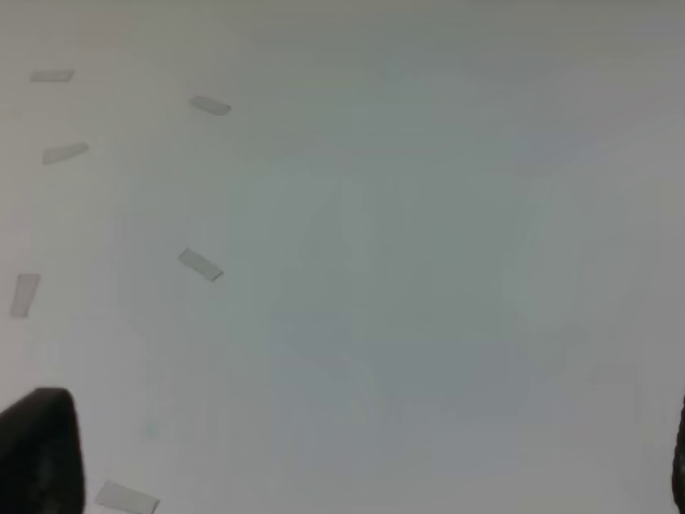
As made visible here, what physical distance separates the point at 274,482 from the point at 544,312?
17.6 cm

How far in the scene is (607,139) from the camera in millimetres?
535

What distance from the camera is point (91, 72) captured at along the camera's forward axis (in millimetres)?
599

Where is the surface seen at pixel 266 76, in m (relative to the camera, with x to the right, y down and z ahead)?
(-0.057, -0.136, 0.590)

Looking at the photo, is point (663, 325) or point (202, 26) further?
point (202, 26)

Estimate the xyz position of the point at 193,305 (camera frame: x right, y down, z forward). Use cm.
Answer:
(-8.6, 2.8, 45.3)

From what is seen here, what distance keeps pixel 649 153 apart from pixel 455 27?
19.1cm

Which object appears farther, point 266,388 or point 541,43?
point 541,43

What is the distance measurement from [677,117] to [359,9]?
0.264 m

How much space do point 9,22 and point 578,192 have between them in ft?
1.559

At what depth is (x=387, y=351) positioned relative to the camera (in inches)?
16.90

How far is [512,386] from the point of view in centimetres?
41.3

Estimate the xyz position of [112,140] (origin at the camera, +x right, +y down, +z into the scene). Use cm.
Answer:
(-15.9, -8.1, 54.6)

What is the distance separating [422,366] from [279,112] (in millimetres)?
232

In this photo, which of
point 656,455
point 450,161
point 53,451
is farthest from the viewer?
point 450,161

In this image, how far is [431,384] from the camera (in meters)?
0.415

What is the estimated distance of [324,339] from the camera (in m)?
0.436

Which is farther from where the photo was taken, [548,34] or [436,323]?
[548,34]

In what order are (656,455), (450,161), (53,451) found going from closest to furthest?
(53,451)
(656,455)
(450,161)

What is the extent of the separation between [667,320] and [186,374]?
10.44 inches

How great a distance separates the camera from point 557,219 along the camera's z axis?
0.488m

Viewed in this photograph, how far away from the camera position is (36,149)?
0.542 meters

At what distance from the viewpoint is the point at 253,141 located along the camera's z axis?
0.542 metres
